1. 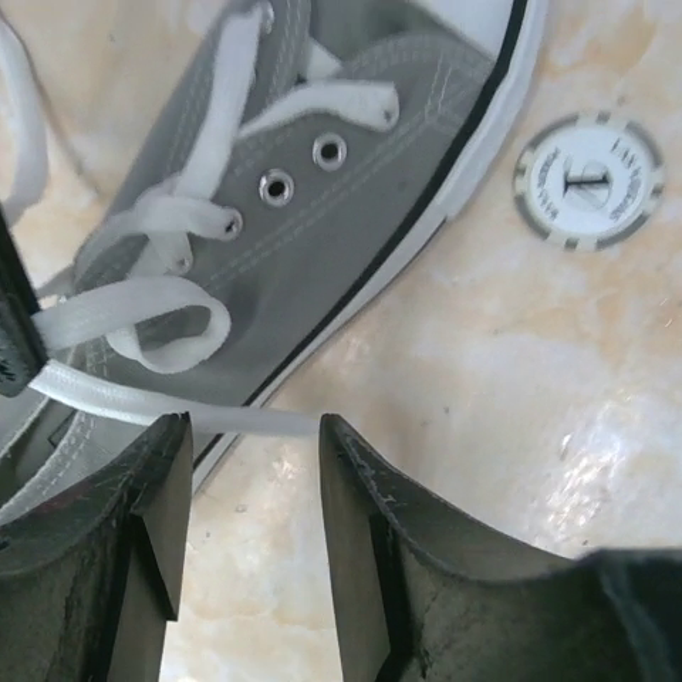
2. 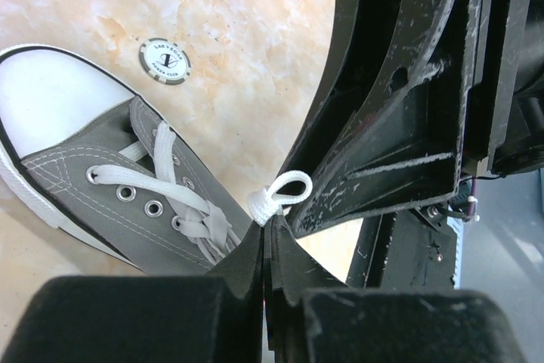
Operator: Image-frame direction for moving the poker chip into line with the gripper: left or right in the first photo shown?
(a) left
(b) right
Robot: (a)
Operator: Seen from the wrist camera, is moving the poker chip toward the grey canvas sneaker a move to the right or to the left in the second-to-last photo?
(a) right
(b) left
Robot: (b)
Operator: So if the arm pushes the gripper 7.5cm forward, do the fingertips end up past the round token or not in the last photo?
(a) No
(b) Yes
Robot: (a)
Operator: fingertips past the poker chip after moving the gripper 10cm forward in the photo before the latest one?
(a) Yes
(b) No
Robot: (a)
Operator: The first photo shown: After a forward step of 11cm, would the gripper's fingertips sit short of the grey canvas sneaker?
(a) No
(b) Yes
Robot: (a)
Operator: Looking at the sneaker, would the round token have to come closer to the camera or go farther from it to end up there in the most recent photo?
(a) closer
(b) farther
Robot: (a)
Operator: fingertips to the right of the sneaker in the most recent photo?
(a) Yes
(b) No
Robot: (a)
